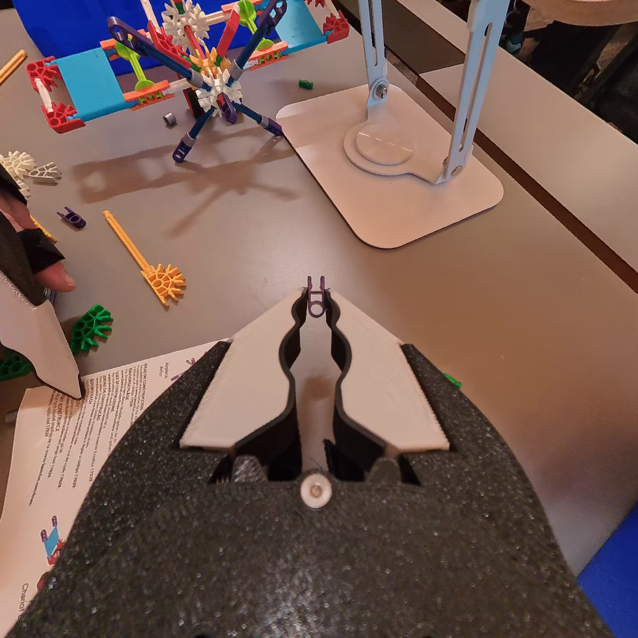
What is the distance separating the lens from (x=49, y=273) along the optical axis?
6.86 inches

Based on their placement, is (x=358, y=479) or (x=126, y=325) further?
(x=126, y=325)

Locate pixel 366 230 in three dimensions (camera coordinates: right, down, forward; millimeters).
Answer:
(43, -81, 243)

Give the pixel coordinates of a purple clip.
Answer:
(316,298)

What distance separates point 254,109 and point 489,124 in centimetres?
27.7

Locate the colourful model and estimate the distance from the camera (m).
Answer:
(186, 69), 0.198 m

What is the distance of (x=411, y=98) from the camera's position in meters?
0.332

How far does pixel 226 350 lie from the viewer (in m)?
0.091

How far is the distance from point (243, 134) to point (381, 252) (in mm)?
207

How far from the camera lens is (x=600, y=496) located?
16.6 centimetres

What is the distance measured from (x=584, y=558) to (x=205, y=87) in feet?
1.337

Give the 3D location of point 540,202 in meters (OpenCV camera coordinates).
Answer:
(0.222, -0.117, 0.268)

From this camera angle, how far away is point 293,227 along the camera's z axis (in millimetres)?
244

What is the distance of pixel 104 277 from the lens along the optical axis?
21.6 centimetres

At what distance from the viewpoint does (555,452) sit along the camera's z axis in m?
0.175

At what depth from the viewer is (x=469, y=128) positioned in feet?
0.691

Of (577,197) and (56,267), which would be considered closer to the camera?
(56,267)

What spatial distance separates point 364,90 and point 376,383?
39.3 centimetres

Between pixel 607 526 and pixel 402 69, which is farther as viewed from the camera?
pixel 402 69
